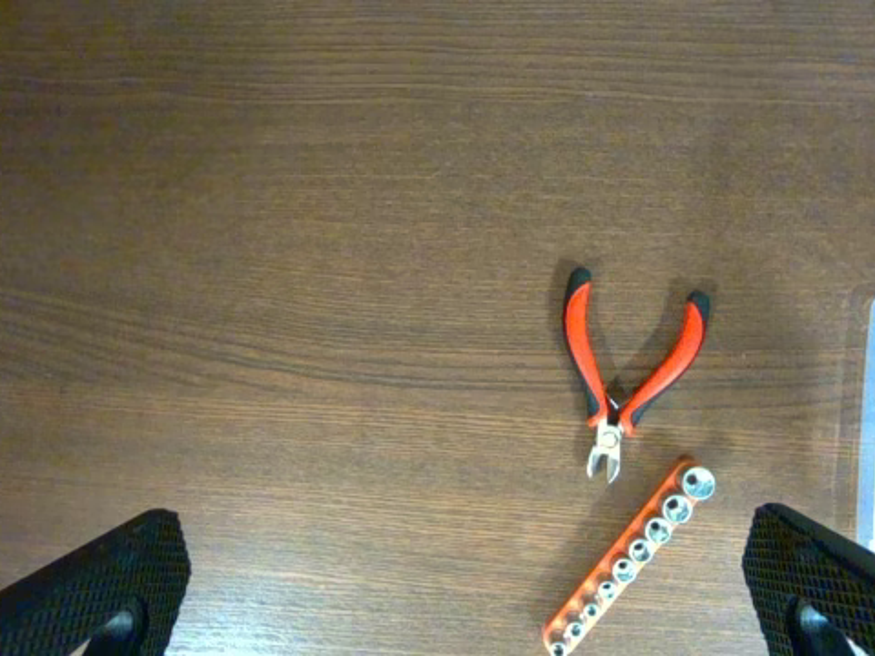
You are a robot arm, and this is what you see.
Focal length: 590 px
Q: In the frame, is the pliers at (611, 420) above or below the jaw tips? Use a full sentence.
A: The pliers at (611, 420) appears above the jaw tips in the frame.
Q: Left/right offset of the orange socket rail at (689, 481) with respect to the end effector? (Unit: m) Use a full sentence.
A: Taken left-right from the claw, the orange socket rail at (689, 481) is located 0.111 m to the right.
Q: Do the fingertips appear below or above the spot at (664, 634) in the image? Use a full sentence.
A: In the image, the fingertips are above the spot at (664, 634).
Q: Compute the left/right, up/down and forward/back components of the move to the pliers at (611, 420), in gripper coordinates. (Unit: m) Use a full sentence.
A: The TCP reaches the pliers at (611, 420) after a tool-frame translation of 0.074 m to the right, 0.105 m down and 0.185 m forward.
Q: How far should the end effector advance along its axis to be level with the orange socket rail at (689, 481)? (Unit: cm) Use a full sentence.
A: Looking down the gripper's axis, the fingertips are behind the orange socket rail at (689, 481) by 16.4 cm.
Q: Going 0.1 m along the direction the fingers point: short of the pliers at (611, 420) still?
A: Yes
